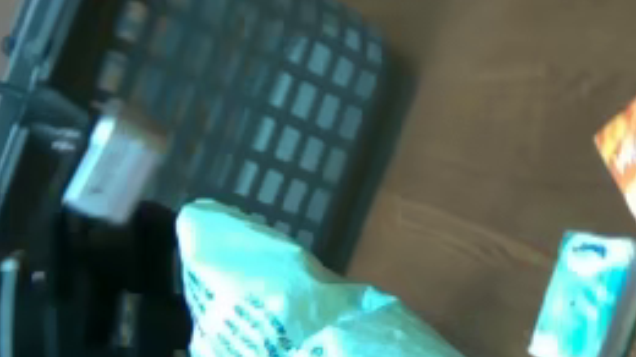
### Order the point at [130, 84] and the point at [617, 213] by distance to the camera: which is closest?
The nearer one is the point at [617, 213].

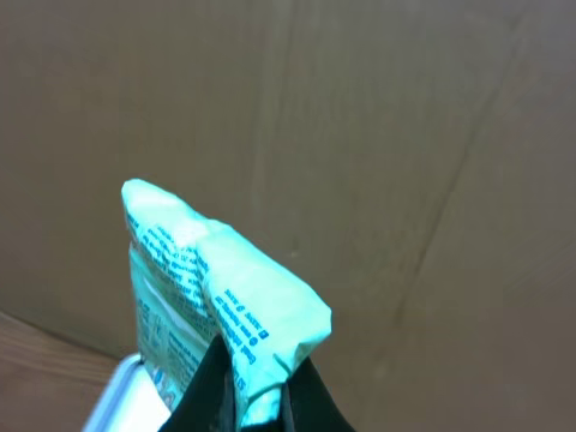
### Order the point at [387, 251] and the point at [552, 97] by distance to the camera: which is closest?
The nearer one is the point at [552, 97].

